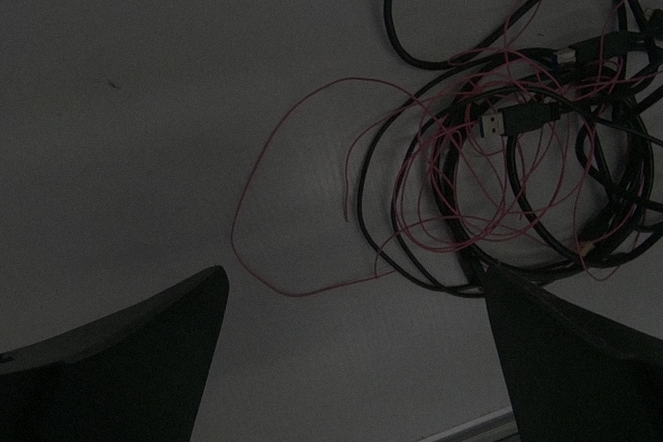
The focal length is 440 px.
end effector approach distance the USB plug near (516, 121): 11.7 cm
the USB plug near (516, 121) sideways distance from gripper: 9.5 cm right
